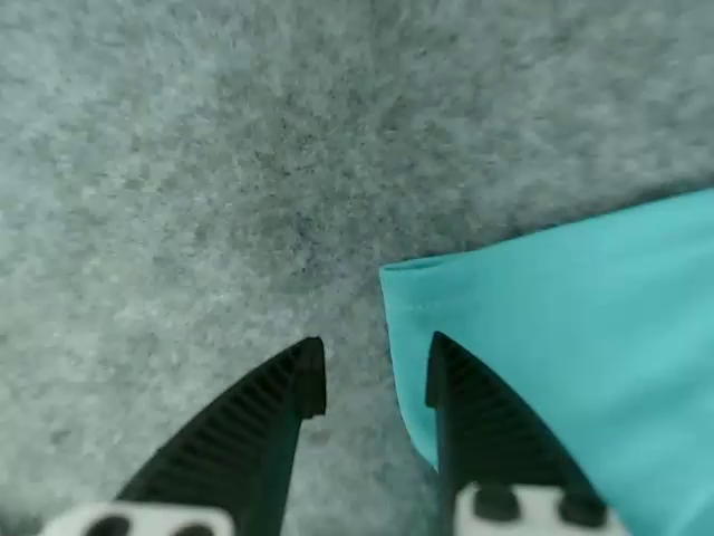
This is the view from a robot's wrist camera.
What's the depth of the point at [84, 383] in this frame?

154 millimeters

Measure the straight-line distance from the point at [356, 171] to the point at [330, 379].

61 millimeters

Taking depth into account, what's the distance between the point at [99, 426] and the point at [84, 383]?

14 millimeters

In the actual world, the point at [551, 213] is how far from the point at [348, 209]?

57 millimeters

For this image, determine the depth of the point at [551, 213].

140 millimeters

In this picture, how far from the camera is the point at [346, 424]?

152 millimeters

